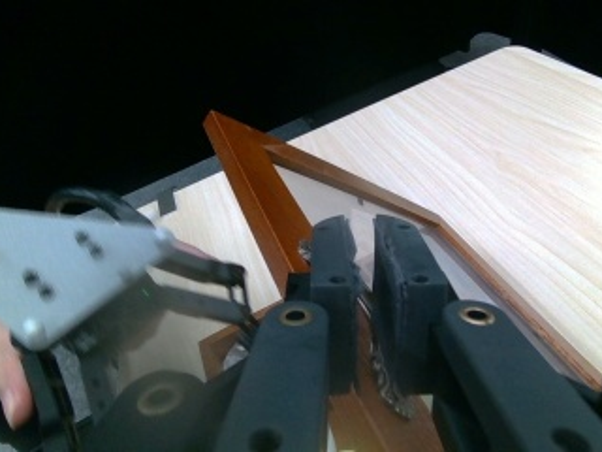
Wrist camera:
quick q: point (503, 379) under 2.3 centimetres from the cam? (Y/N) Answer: N.
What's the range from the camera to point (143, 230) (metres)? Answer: 0.164 metres.
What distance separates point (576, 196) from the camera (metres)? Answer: 0.356 metres.
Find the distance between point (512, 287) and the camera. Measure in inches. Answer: 12.4 inches.
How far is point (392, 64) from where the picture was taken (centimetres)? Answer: 109.6 centimetres.
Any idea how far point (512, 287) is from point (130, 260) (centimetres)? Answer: 28.2 centimetres.
